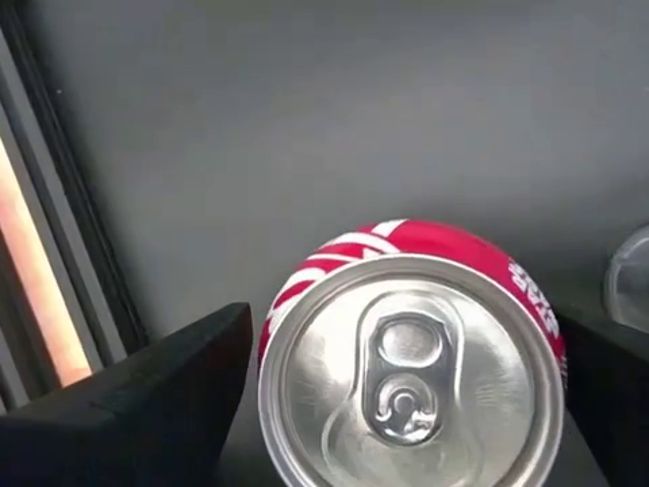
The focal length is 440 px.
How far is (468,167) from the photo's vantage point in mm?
198

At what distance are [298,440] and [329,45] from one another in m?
0.18

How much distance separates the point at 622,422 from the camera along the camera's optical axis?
7.3 centimetres

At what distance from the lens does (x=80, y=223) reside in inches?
8.74

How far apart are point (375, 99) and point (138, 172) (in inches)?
4.89

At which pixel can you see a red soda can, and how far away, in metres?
(413, 365), 0.085 metres

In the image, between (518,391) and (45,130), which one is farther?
(45,130)

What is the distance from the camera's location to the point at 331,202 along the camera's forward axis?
21.0 centimetres

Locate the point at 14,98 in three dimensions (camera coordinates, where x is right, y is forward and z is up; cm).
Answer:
(-14.7, 22.0, 6.9)

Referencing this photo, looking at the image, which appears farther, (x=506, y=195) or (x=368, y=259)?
(x=506, y=195)

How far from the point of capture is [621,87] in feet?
0.60

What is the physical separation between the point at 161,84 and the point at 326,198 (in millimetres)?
101

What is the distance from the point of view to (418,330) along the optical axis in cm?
8.6

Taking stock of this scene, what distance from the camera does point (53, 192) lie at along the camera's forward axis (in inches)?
8.64

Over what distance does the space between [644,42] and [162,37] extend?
8.85 inches

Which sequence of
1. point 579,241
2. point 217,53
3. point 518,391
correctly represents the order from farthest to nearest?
1. point 217,53
2. point 579,241
3. point 518,391

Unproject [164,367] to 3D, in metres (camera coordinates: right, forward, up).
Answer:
(-0.026, 0.073, -0.020)

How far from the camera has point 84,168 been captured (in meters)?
0.23
